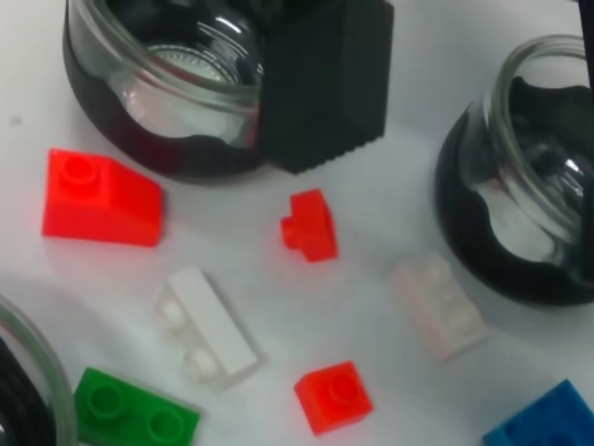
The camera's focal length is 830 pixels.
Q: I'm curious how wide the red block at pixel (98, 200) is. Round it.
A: around 0.02 m
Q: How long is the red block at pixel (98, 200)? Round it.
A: around 0.03 m
